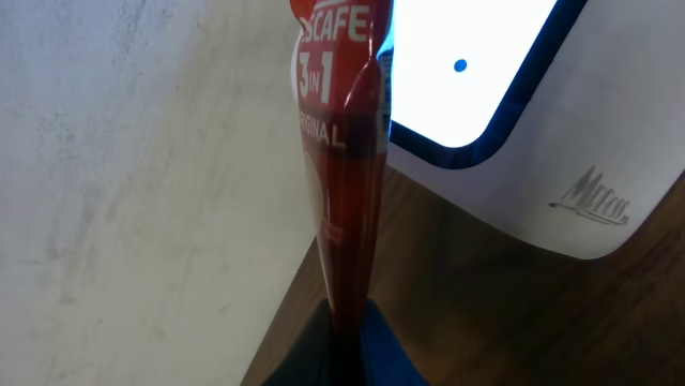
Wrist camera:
Of point 524,356 and point 270,294, the one with the larger depth is point 270,294.
Looking through the camera, point 223,60 is about 177 millimetres away.
The distance from the camera to point 157,166 is 187 millimetres.
When point 31,349 and point 553,91 are compared by distance to the camera, the closer is point 553,91.
The direct distance between point 270,294 and point 553,91 works out to 248 millimetres.
The distance from the camera to point 303,211 comes out to 254 millimetres.
Taking depth into account, point 524,356 and point 223,60 are 194 millimetres apart.
Straight-line distance, point 303,211 to point 157,166: 101 millimetres.
